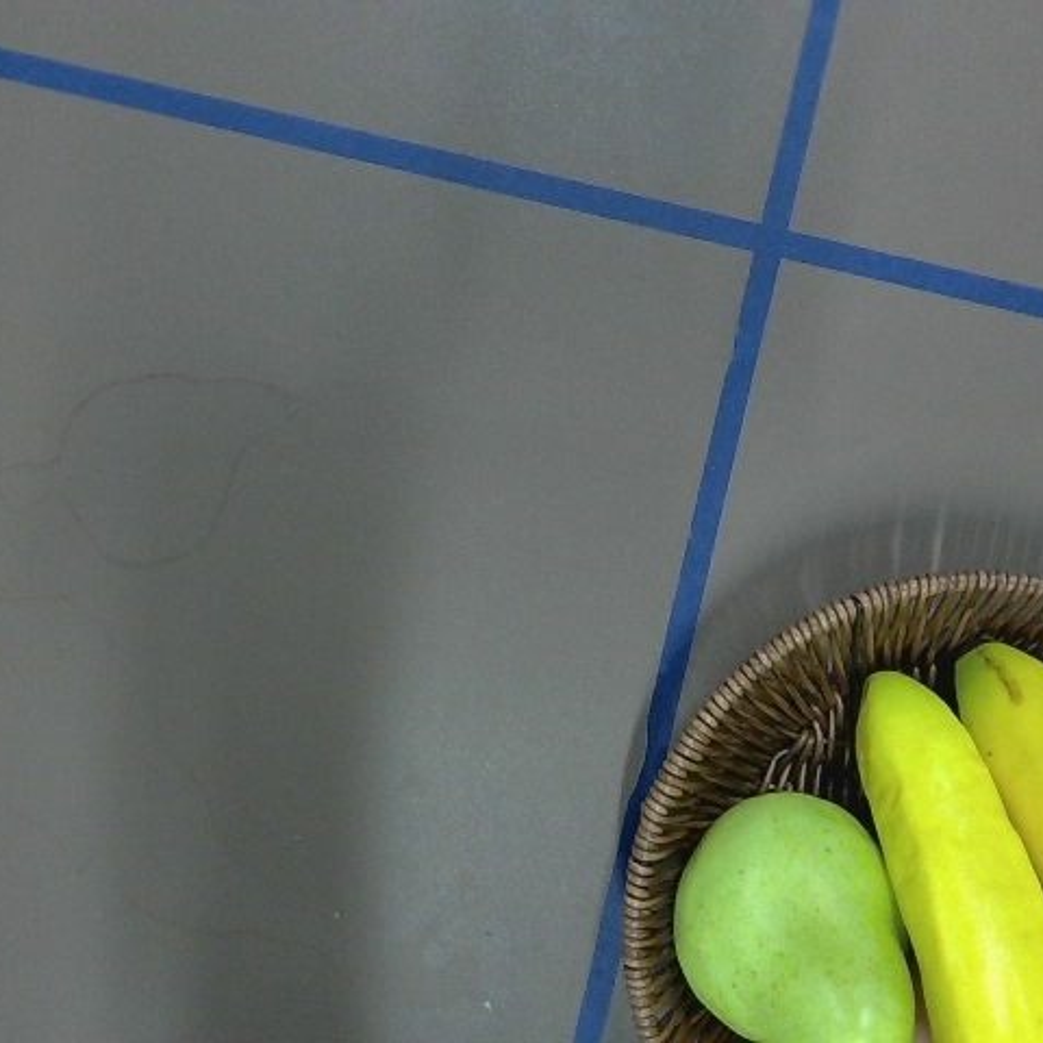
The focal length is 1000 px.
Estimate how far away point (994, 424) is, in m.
0.36
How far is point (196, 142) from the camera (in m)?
0.35
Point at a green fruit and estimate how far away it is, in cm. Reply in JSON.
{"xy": [789, 924], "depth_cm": 29.2}
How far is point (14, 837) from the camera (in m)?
0.36
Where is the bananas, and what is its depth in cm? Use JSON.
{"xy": [963, 872], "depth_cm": 28.1}
